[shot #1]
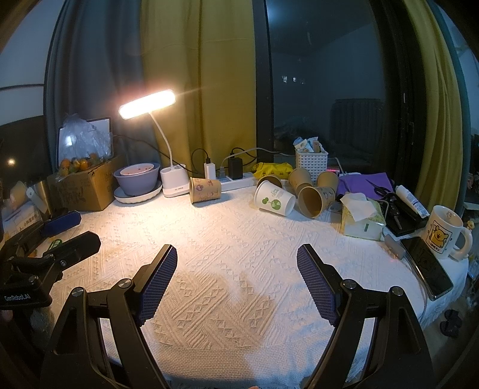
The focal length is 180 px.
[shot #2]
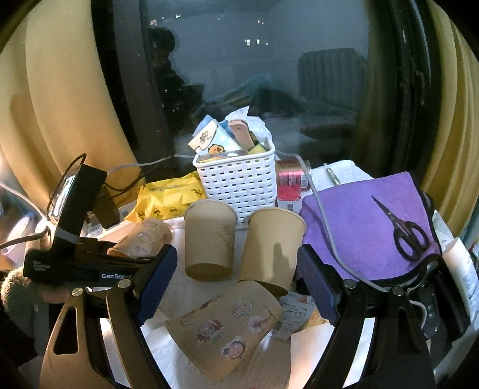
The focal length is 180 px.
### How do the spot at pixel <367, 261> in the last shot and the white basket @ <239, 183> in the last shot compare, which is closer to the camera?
The spot at pixel <367, 261> in the last shot.

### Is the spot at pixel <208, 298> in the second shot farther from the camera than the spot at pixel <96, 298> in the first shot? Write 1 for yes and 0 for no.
1

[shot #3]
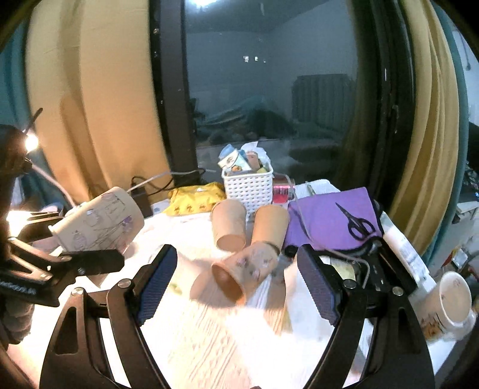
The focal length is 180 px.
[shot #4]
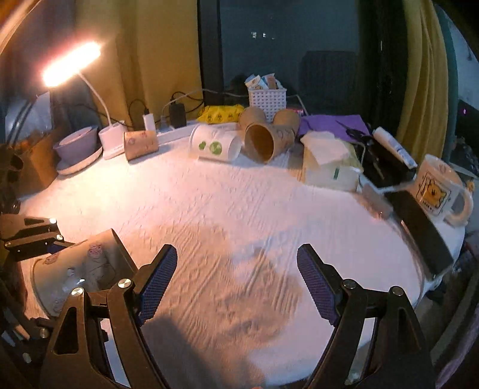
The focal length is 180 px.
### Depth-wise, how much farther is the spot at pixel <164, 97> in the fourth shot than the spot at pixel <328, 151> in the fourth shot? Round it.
8in.

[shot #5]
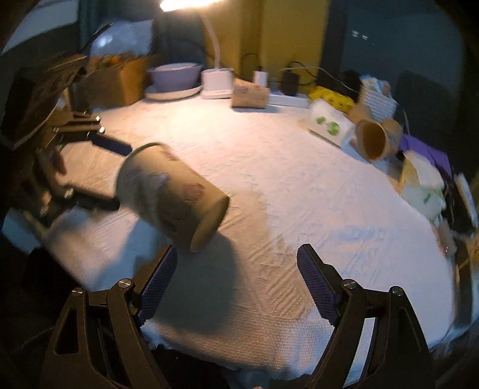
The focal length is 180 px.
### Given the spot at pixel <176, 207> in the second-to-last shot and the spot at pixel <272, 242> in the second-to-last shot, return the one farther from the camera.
The spot at pixel <176, 207> in the second-to-last shot.

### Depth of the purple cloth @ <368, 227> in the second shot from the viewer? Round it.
7in.

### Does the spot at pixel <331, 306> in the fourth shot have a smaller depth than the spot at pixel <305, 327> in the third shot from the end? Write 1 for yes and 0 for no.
1

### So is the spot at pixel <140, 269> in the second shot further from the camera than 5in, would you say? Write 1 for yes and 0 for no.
0

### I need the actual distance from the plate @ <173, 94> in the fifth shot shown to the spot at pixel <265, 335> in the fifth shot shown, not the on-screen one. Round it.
20in.

